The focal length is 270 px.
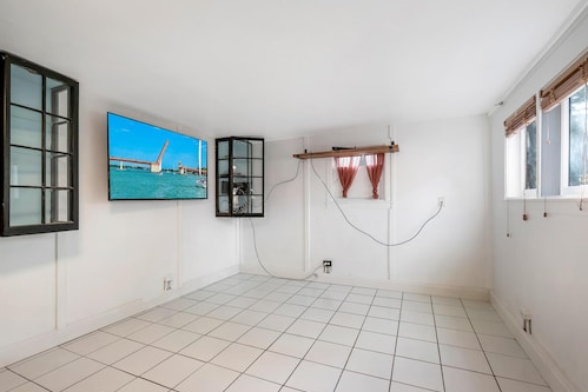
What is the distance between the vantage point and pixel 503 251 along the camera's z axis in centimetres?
294

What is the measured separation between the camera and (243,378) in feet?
6.60

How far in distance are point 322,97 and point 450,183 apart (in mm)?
2124

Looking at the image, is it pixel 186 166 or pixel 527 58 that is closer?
pixel 527 58

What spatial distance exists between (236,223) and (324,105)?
8.97 feet

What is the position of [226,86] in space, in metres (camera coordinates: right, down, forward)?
(-0.63, -1.03, 2.50)

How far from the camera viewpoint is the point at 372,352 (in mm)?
2342

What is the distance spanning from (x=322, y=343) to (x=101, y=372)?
1748 millimetres

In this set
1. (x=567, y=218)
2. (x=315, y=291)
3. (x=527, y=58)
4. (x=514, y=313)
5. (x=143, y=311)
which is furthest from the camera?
(x=315, y=291)

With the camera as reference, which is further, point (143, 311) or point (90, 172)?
point (143, 311)

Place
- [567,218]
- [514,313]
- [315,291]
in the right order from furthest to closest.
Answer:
[315,291] → [514,313] → [567,218]

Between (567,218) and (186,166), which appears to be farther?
(186,166)

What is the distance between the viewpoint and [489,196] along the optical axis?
3386 millimetres

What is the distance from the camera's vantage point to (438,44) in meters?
1.82

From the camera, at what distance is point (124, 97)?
2.77m

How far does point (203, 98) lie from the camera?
2796 mm

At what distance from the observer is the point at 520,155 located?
8.84 feet

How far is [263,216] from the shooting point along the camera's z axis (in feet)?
14.5

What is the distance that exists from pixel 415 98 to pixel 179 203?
3.21 meters

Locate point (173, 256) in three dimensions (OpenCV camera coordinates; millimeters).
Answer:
(-1597, 787, 3642)

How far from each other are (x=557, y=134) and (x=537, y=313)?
1.37 m

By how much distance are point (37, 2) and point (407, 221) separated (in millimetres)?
4016

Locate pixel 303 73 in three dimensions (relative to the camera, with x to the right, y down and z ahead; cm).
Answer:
(8, -103, 224)
